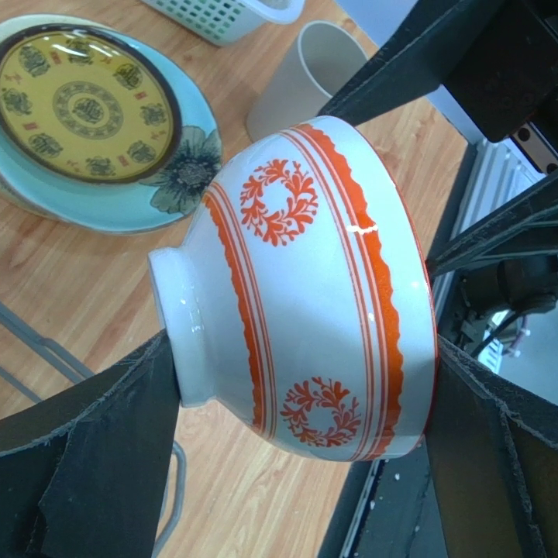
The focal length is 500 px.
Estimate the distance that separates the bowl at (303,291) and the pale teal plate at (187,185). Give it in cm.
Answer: 36.1
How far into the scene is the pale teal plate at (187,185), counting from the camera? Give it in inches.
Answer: 17.8
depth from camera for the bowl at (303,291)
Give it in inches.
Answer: 4.7
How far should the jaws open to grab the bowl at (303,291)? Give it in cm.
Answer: 6.7
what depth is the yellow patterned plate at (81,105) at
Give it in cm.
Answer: 42.2
